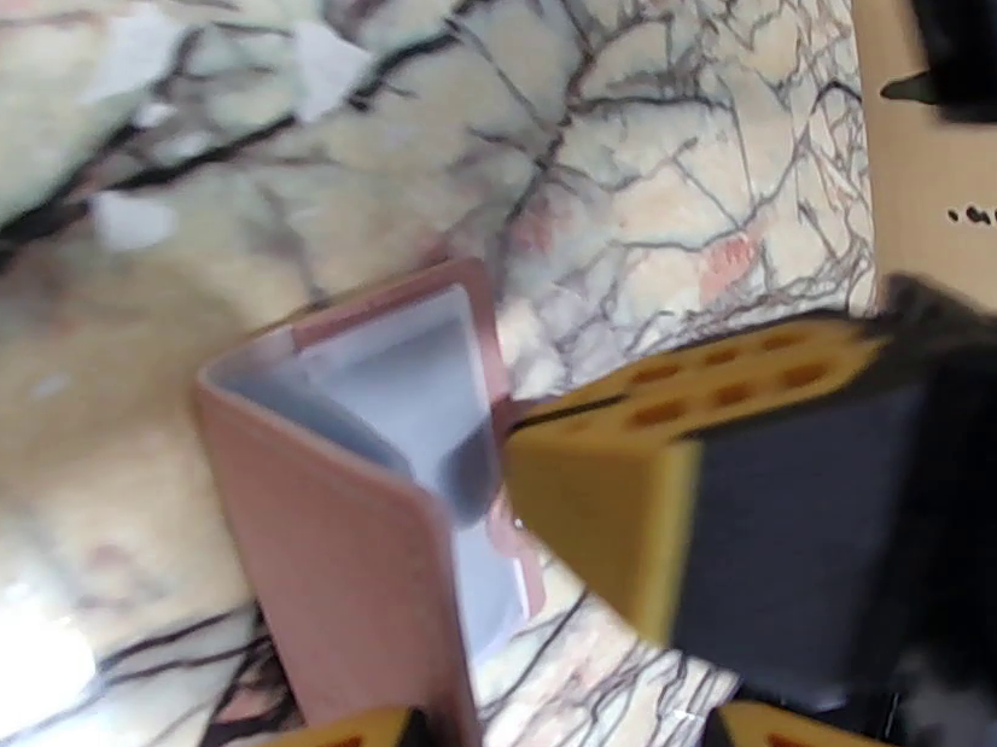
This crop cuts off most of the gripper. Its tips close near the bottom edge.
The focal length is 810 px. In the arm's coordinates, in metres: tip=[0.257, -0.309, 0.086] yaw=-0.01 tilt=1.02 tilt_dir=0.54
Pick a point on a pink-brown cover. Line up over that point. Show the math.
Pink-brown cover: pixel (345, 547)
Where the gripper would land: (368, 656)
Offset right in the picture ≈ -0.006 m
Offset up in the picture ≈ 0.019 m
Picture right, in the arm's axes = (cos(yaw), sin(yaw)) = (cos(-0.01), sin(-0.01)) = (1.000, -0.010)
Picture up, in the arm's axes = (-sin(yaw), cos(yaw)) = (0.010, 1.000)
Move = offset right × picture right + offset up × picture up = -0.006 × (1.000, -0.010) + 0.019 × (0.010, 1.000) = (-0.006, 0.019) m
New position = tip + move = (0.257, -0.309) + (-0.006, 0.019) = (0.251, -0.290) m
Length of the move = √((-0.006)² + 0.019²) = 0.01992 m
Already lined up (within 0.02 m)? 0.01992 < 0.02, so yes
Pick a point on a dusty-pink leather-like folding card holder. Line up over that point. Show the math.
Dusty-pink leather-like folding card holder: pixel (362, 602)
Where the gripper would land: (368, 656)
Offset right in the picture ≈ -0.004 m
Offset up in the picture ≈ 0.011 m
Picture right, in the arm's axes = (cos(yaw), sin(yaw)) = (cos(-0.01), sin(-0.01)) = (1.000, -0.010)
Picture up, in the arm's axes = (-sin(yaw), cos(yaw)) = (0.010, 1.000)
Move = offset right × picture right + offset up × picture up = -0.004 × (1.000, -0.010) + 0.011 × (0.010, 1.000) = (-0.004, 0.011) m
New position = tip + move = (0.257, -0.309) + (-0.004, 0.011) = (0.253, -0.298) m
Length of the move = √((-0.004)² + 0.011²) = 0.012 m
Already lined up (within 0.02 m)? 0.012 < 0.02, so yes
